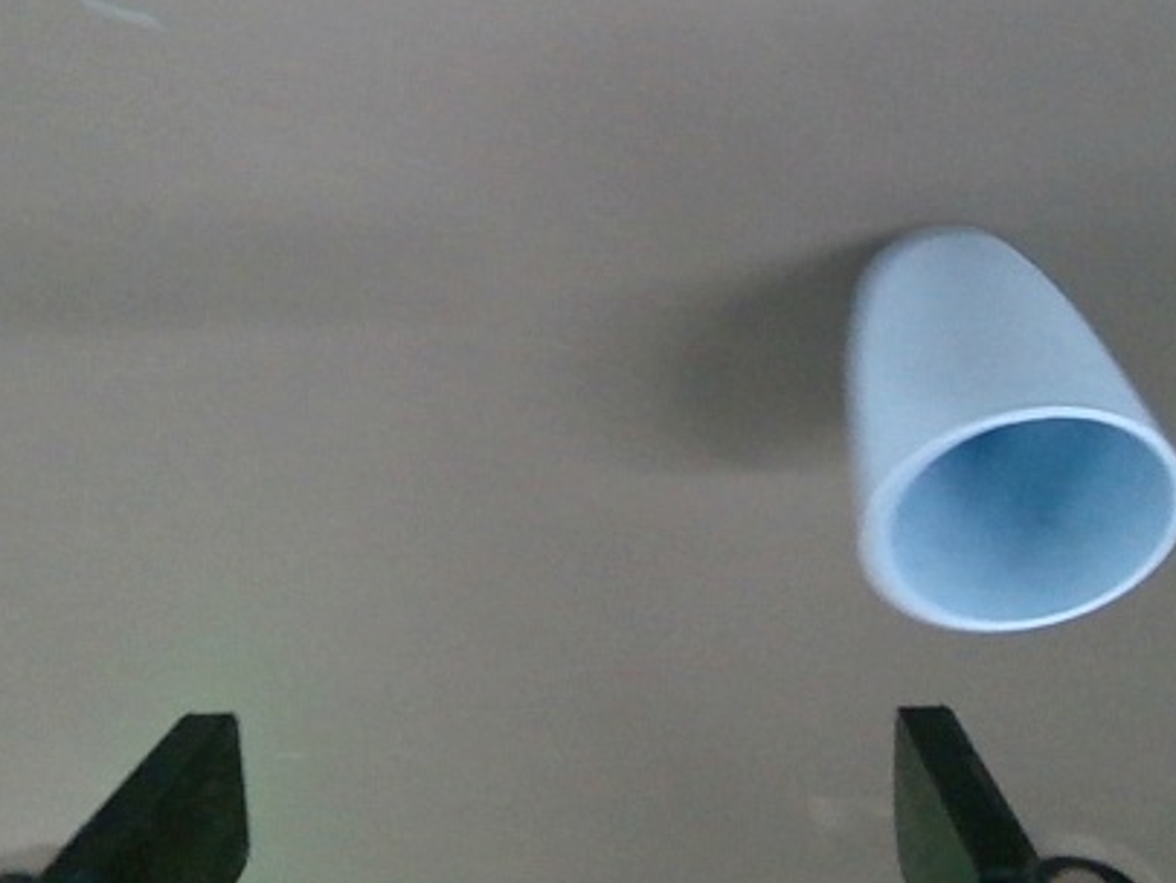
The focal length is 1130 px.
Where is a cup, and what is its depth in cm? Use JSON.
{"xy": [962, 411], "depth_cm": 26.1}
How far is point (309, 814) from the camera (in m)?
0.544
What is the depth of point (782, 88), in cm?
32.9
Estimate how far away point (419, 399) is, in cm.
39.7
